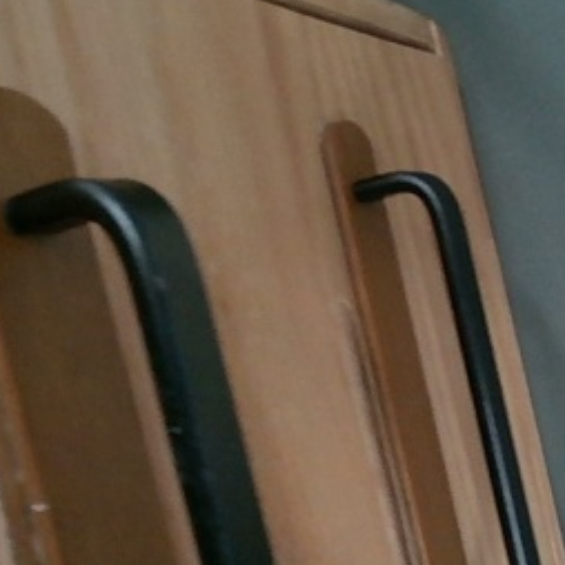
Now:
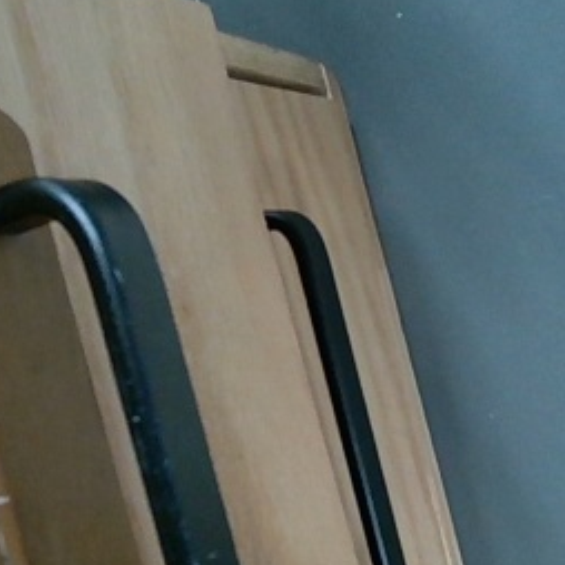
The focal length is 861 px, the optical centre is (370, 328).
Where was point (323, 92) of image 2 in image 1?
[433, 49]
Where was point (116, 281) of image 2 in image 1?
moved
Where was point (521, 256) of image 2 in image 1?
out of view
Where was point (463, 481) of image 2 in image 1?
out of view
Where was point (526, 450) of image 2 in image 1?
out of view
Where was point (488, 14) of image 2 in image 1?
out of view
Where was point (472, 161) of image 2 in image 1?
out of view
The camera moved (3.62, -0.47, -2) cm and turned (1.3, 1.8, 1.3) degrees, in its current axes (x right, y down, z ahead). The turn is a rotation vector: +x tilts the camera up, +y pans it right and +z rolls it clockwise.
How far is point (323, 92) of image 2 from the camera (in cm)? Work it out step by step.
Match in image 1: (433, 49)
Lens distortion: small
With the camera's turn undone = (433, 49) rotated by (-1.3, -1.8, -1.3) degrees = (399, 70)
Disparity in x = 399 - 323 = 76 px
Pixels from centre = 399 - 370 = 29 px
Depth = (focal length × move right - pixels from centre × move ahead) / disparity = (861 × 3.62 - 29 × (-2)) / 76 = (3116.82 - (-58)) / 76 = 3174.82 / 76 = 41.8 cm
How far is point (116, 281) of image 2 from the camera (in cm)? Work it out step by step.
Match in image 1: it moved, so can't triangulate
Depth ≈ 16.5 cm
